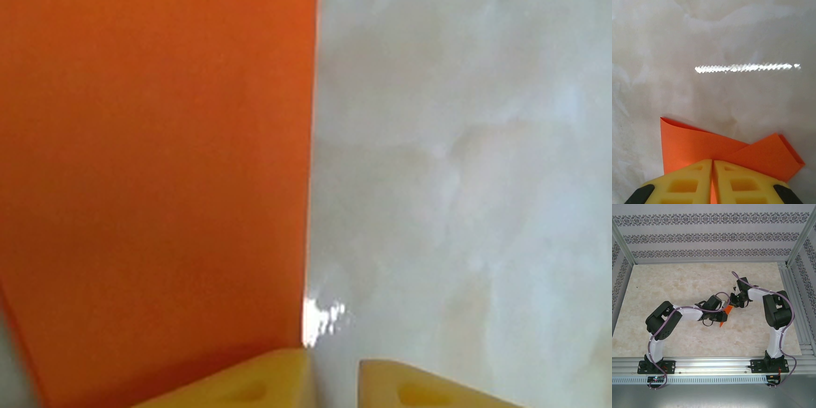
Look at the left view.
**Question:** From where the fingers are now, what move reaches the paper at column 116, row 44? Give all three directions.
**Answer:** 0.024m to the left; 0.044m up; 0.008m forward

